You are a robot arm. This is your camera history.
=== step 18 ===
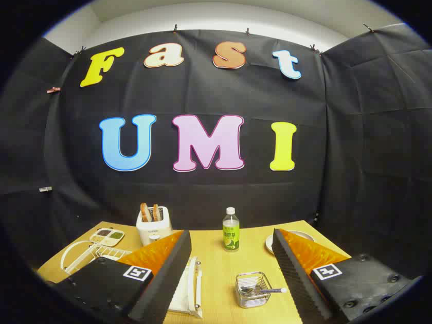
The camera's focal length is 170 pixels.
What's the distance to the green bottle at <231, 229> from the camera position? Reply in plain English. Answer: Roughly 53.0 centimeters from the viewpoint.
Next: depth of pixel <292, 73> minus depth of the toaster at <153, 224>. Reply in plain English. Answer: 31.2 centimeters behind.
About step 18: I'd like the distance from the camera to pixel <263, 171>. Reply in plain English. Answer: Around 82.7 centimeters.
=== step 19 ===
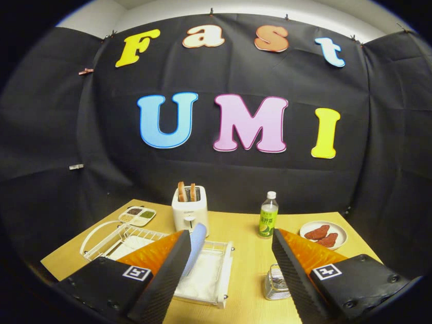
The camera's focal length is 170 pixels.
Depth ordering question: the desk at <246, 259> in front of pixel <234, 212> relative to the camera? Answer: yes
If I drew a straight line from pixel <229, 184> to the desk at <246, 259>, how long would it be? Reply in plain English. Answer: Estimated: 41.3 centimeters.
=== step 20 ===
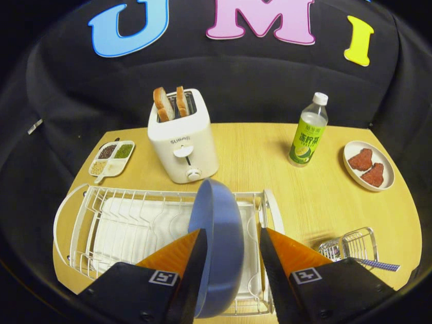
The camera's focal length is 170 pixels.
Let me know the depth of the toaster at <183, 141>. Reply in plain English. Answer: Around 28.5 centimeters.
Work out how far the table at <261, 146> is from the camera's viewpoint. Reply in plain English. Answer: Looks like 45.6 centimeters.
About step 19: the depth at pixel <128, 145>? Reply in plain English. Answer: I'd estimate 77.5 centimeters.
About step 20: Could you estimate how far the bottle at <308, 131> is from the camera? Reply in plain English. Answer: The depth is 30.3 centimeters.
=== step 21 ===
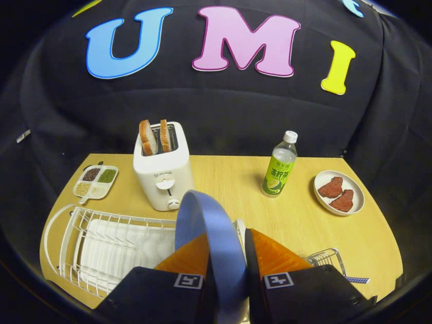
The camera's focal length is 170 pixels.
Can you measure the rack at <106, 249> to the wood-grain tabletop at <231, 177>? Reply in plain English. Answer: That's roughly 42.4 centimeters.
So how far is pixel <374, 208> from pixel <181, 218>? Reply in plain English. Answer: It comes to 62.5 centimeters.
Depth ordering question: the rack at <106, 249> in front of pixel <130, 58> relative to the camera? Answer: yes
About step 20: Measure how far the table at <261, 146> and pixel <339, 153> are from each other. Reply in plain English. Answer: 25.0 centimeters or so.
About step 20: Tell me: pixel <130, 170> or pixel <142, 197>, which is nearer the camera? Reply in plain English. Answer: Pretty sure it's pixel <142, 197>.
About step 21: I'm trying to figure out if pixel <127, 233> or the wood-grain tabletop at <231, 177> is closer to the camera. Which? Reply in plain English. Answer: The closer one is pixel <127, 233>.
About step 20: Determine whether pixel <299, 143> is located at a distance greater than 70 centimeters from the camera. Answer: no
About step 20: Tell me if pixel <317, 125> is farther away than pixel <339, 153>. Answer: no
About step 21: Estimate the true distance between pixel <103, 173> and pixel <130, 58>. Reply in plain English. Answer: Best guess: 42.0 centimeters.
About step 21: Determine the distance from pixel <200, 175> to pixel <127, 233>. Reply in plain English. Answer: 28.6 centimeters
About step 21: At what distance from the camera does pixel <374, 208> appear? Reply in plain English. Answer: Looks like 36.9 centimeters.
